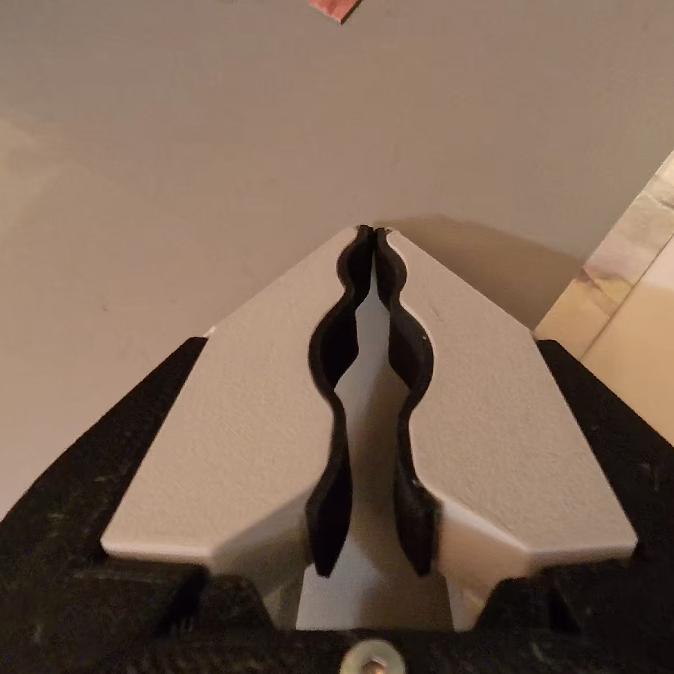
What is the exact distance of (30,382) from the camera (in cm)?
16.7

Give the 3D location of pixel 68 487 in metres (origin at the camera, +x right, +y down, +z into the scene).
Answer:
(-0.034, 0.019, 0.076)

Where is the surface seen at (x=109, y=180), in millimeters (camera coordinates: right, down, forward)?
(-67, -48, 171)

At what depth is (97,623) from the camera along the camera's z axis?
6.2 cm

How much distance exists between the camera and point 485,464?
0.075 metres

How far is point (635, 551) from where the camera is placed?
0.064 m

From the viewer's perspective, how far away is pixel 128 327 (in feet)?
0.535

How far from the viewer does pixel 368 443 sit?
145mm

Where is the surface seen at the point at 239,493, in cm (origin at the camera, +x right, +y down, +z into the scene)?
(-1.2, 1.9, 7.4)

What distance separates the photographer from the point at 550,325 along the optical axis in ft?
0.455

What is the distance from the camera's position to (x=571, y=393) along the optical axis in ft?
0.279

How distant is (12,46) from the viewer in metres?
0.186
